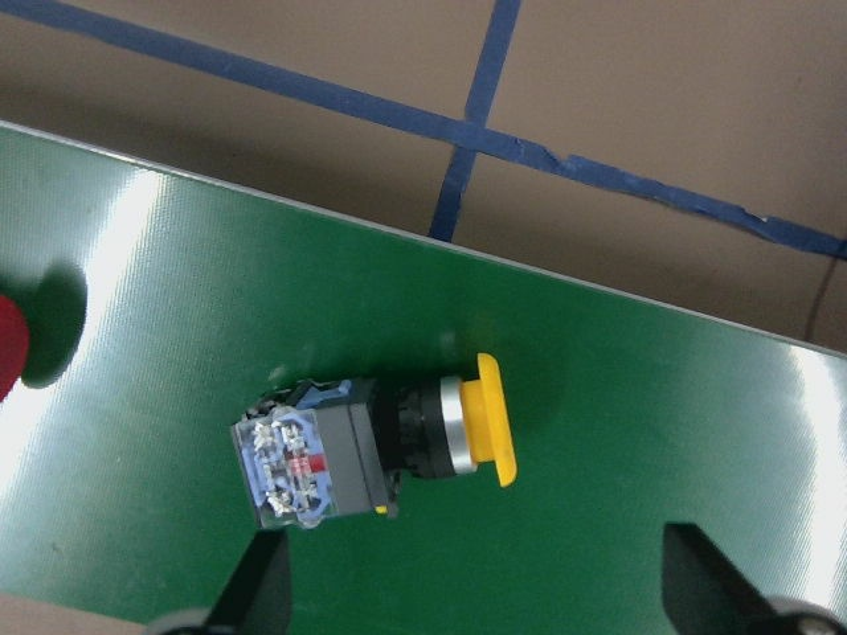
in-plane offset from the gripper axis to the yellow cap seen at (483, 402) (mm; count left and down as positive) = (-4, -33)
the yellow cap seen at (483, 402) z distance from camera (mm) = 170
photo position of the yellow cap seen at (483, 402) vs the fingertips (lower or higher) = higher
